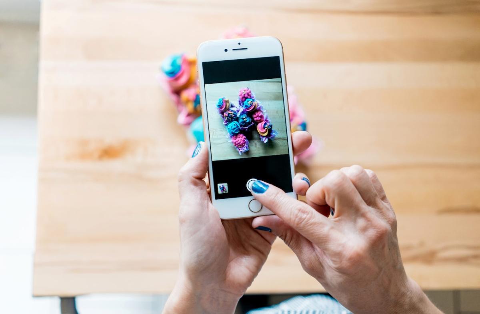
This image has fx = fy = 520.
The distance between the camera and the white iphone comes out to 393 mm.
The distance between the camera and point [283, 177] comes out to 397 mm.
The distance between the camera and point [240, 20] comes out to 521 mm.
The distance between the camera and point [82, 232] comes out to 497 mm.
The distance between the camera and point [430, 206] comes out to 517 mm.
